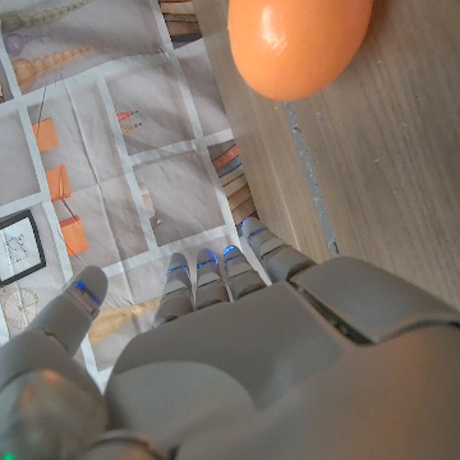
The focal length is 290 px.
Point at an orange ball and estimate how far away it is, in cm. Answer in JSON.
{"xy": [298, 37], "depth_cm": 13.3}
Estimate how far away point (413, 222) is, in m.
0.166
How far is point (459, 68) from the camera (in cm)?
11.7
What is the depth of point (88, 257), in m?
0.514
